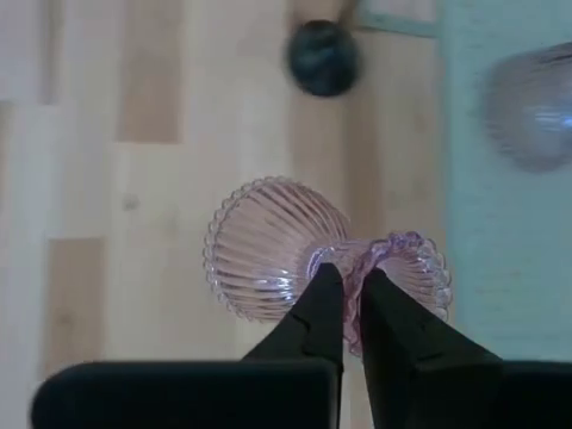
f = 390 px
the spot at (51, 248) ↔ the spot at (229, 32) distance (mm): 215
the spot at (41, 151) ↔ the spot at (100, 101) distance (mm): 55
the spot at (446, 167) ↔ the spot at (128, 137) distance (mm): 269
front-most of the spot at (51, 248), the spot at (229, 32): spot at (51, 248)
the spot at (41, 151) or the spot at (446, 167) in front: spot at (41, 151)
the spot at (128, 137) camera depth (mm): 303
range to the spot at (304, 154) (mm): 325
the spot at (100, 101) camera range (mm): 303
